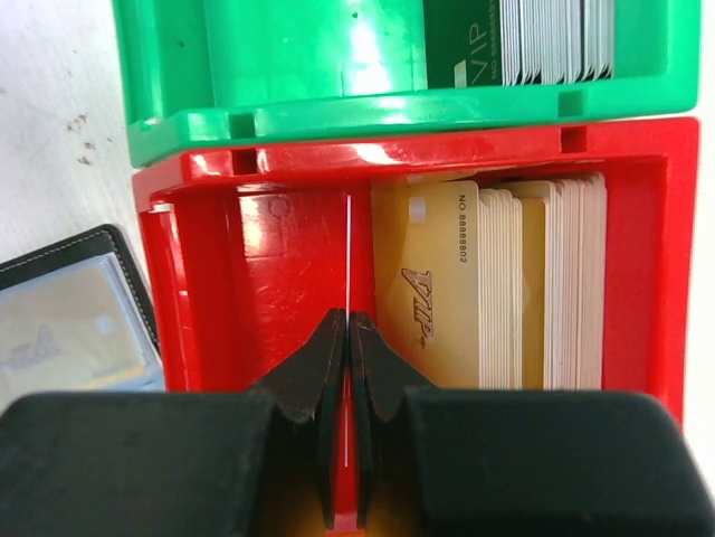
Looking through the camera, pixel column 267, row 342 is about 20.7cm away.
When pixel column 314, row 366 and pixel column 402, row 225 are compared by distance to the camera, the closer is pixel column 314, row 366.
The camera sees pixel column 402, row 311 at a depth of 19.1cm.
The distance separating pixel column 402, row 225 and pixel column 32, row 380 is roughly 19.0cm.
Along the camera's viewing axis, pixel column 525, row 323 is 16.1cm out.
